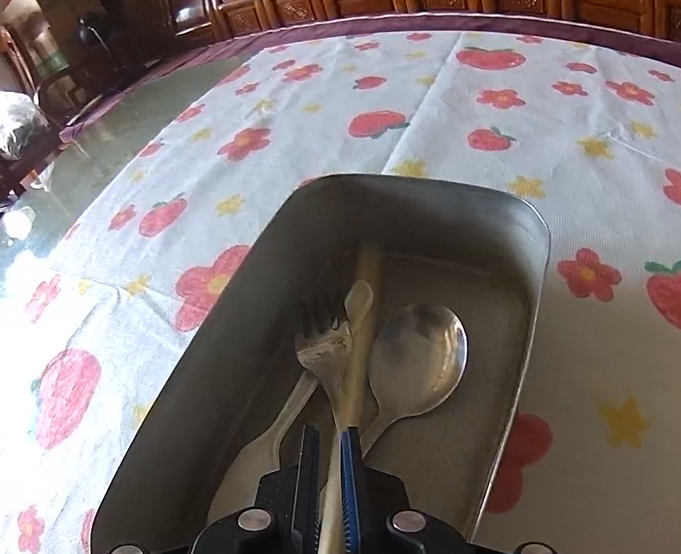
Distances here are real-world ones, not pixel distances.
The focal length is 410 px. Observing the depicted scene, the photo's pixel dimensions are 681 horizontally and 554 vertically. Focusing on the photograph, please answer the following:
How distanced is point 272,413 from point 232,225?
0.518 ft

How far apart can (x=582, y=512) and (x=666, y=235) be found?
179mm

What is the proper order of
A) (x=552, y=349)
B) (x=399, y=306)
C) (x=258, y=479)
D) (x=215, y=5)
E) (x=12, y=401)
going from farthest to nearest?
(x=215, y=5) > (x=12, y=401) > (x=399, y=306) > (x=552, y=349) > (x=258, y=479)

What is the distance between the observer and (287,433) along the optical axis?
171 mm

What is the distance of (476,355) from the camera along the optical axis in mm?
179

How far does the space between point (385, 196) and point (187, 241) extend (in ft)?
0.552

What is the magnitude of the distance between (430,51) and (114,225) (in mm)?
407

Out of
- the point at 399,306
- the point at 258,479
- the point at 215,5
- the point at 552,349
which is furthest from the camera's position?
the point at 215,5

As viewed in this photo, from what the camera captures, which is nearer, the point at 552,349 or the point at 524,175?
the point at 552,349

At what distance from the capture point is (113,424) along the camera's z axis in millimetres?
204

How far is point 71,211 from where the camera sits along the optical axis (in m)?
0.424

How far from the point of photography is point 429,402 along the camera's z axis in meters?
0.161

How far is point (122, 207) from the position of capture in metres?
0.375

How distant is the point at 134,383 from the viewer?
0.722ft

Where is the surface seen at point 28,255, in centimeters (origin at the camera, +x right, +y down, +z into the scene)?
(-38.0, -4.3, 39.8)

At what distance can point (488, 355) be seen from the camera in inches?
6.99

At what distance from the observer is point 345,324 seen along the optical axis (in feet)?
0.637

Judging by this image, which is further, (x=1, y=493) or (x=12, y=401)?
(x=12, y=401)

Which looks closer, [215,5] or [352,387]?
[352,387]

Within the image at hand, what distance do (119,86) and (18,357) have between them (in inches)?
58.48

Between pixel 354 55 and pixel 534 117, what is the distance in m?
0.278

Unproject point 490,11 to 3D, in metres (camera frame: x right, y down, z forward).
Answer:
(0.414, -0.762, 0.920)

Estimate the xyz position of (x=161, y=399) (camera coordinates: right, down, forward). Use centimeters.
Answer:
(-6.8, 4.5, 14.1)
